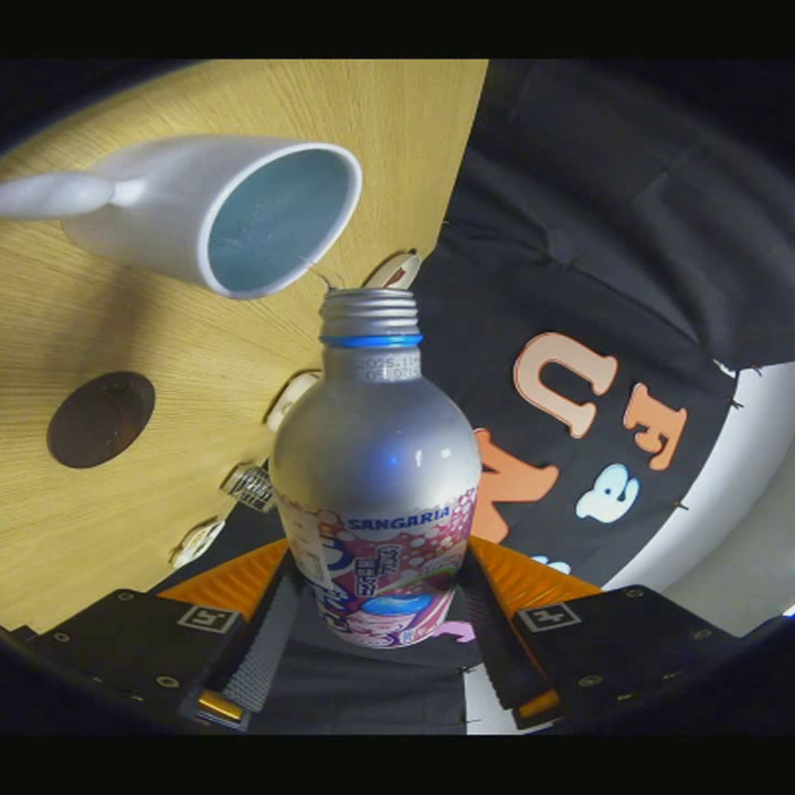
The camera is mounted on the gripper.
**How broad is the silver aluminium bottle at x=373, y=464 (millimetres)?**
53 millimetres

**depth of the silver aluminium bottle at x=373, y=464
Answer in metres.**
0.086 metres

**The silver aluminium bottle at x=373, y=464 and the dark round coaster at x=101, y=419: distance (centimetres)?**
27.4 centimetres

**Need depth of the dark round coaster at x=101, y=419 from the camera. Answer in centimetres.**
24.8 centimetres

